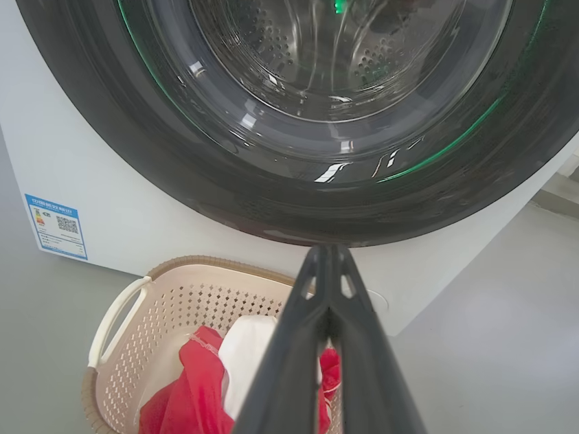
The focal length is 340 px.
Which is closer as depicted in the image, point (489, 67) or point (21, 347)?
point (489, 67)

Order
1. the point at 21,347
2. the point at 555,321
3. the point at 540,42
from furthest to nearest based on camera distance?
1. the point at 555,321
2. the point at 21,347
3. the point at 540,42

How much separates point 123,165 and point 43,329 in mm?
259

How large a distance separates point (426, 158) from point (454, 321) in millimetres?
492

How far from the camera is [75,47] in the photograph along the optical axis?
28.2 cm

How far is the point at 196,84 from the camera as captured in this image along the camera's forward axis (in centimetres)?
32.8

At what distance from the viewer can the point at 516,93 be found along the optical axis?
248mm

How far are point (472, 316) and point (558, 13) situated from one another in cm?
62.9

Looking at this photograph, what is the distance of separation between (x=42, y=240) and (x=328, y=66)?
47.1 cm

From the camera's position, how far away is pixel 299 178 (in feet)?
1.14

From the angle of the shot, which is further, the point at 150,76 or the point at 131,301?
the point at 131,301

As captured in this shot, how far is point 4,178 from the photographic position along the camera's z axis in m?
0.63

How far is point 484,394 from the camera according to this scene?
1.814ft

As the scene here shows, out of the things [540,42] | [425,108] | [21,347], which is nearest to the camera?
[540,42]

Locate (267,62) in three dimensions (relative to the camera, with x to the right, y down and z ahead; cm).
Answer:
(-2.3, -16.1, 34.4)

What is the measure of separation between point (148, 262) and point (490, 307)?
0.70 m

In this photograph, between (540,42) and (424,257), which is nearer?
(540,42)

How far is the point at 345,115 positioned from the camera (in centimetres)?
35.3

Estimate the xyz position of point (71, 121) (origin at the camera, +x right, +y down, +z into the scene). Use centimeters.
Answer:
(-22.7, -10.0, 36.4)

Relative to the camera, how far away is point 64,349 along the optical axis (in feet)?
1.50

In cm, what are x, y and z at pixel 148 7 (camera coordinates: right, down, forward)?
(-12.0, -17.9, 28.4)

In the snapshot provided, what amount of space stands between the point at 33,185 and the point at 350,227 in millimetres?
394

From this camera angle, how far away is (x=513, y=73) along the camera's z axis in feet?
0.79
